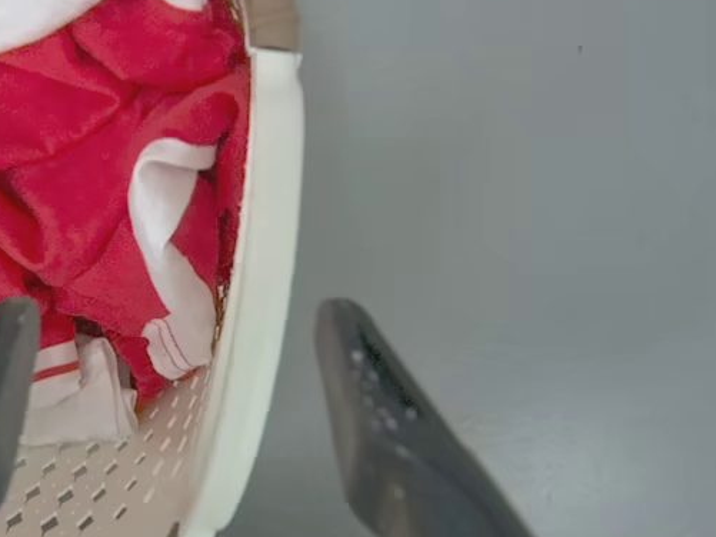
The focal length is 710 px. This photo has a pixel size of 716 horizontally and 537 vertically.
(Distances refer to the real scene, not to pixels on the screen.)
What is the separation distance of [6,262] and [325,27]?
0.16m

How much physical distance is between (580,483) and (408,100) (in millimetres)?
177

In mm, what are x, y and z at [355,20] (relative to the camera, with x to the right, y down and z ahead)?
(-2, -101, 299)

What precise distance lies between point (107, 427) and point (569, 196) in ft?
0.66

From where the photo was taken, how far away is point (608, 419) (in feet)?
1.07

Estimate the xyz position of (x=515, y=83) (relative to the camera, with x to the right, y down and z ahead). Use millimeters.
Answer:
(59, -73, 306)

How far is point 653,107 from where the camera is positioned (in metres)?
0.31

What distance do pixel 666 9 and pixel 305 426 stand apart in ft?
0.71

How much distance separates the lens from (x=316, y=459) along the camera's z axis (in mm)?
316

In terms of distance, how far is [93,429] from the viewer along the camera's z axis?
0.25 meters

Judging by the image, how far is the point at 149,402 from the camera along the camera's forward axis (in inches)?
10.31

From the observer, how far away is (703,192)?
31.6 centimetres

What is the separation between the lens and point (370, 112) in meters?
0.30

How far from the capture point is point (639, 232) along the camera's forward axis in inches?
12.43

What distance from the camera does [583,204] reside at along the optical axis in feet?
1.02

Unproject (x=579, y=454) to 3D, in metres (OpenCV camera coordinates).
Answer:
(0.089, 0.079, 0.329)

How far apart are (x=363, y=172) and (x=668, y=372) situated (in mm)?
146
